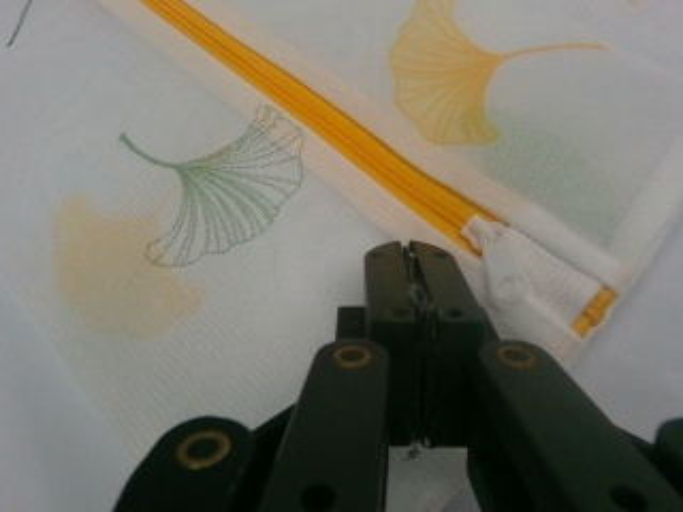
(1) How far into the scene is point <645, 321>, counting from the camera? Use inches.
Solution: Point <645, 321> appears at a camera distance of 4.0 inches.
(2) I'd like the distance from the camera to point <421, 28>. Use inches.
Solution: From where the picture was taken, point <421, 28> is about 5.7 inches away.
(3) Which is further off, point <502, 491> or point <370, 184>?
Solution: In this photo, of point <502, 491> and point <370, 184>, the more distant one is point <370, 184>.
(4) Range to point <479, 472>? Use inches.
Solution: The distance from the camera to point <479, 472> is 2.7 inches.
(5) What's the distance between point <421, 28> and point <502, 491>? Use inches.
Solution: The segment joining point <421, 28> and point <502, 491> has a length of 5.2 inches.
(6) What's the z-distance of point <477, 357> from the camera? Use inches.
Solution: Point <477, 357> has a depth from the camera of 2.7 inches.
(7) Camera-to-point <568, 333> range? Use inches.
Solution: As far as I can tell, point <568, 333> is 4.0 inches from the camera.
